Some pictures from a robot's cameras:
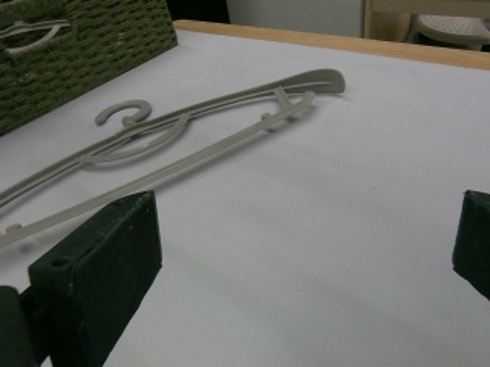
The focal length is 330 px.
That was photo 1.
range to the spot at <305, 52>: 44.7 centimetres
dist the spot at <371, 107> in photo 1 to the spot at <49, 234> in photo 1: 30.6 centimetres
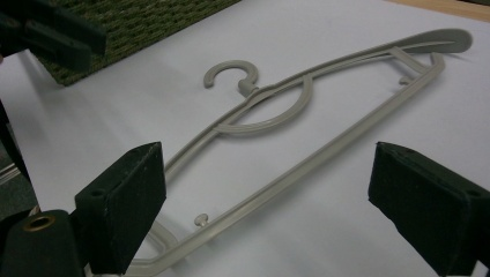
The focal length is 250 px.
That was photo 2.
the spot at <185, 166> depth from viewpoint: 22.5 centimetres
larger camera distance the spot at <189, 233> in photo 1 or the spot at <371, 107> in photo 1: The spot at <371, 107> in photo 1
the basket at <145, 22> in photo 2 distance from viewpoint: 35.5 centimetres
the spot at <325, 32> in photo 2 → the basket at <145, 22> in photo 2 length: 25.2 centimetres
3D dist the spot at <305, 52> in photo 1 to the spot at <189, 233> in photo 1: 31.8 centimetres
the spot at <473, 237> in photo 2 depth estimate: 6.2 centimetres
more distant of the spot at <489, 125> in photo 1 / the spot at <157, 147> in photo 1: The spot at <157, 147> in photo 1
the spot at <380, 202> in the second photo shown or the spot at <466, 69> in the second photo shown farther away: The spot at <466, 69> in the second photo shown
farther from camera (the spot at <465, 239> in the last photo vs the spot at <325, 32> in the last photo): The spot at <325, 32> in the last photo
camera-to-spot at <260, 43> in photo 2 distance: 34.3 centimetres
